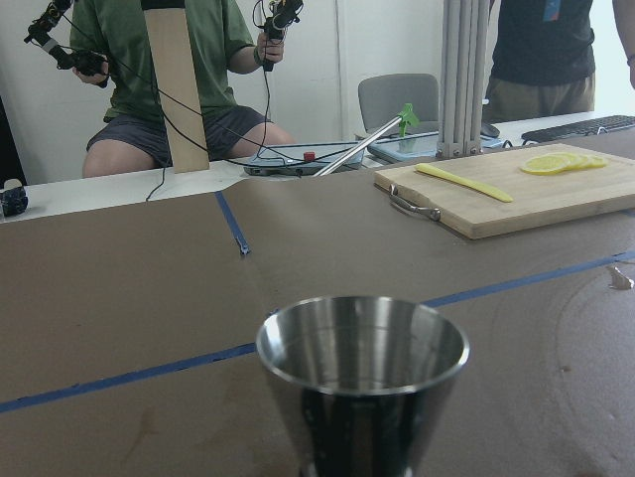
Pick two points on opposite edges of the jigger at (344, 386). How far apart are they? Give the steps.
Physical span ≈ 7.2 cm
Endpoints: (269, 386), (452, 386)
Span in pixels = 452 - 269 = 183 px
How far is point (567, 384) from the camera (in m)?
0.262
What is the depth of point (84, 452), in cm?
23.9
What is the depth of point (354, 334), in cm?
22.2
